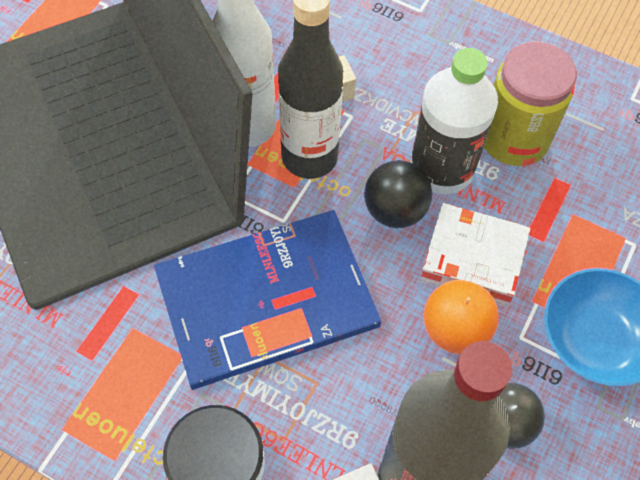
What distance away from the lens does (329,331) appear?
79.5cm

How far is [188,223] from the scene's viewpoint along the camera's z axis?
33.42 inches

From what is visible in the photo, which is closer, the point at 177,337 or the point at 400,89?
the point at 177,337

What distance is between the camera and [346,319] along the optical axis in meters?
0.801

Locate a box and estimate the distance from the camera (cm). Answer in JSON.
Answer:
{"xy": [476, 252], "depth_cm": 82.0}

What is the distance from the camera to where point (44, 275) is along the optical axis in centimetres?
82.0

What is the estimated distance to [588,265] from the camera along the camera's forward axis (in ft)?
2.784

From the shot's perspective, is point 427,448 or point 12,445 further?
point 12,445

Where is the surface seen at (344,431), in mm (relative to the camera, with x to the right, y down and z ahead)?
(22, 171, 767)

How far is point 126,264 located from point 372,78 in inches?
13.40

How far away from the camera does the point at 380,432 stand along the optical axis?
76.7cm

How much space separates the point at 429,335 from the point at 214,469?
0.225 meters

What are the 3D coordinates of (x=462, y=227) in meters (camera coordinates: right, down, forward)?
(0.138, -0.012, 0.833)

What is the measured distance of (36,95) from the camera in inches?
36.14

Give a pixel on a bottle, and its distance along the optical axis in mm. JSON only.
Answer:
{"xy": [455, 122], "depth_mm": 778}

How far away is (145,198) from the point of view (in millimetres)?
860

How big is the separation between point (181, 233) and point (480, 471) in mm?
401

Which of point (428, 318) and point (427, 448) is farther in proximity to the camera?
point (428, 318)

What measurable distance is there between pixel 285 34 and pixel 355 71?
94mm
